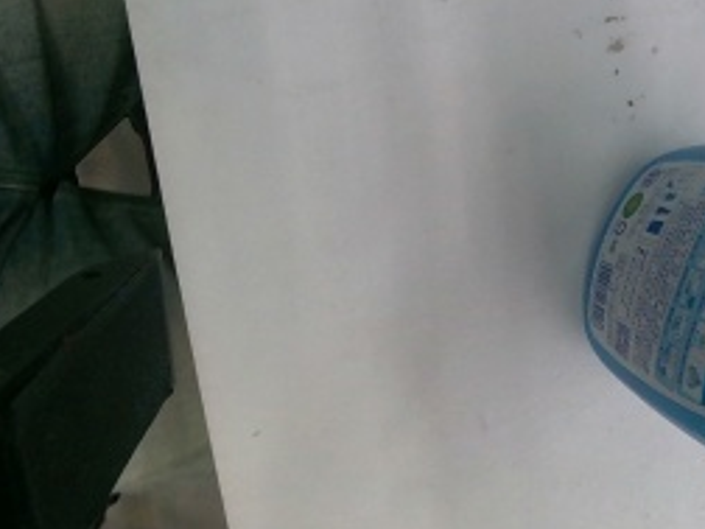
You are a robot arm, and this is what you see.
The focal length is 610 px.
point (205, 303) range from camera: 255 mm
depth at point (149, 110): 245 mm
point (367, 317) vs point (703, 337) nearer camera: Point (703, 337)
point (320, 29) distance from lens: 234 mm
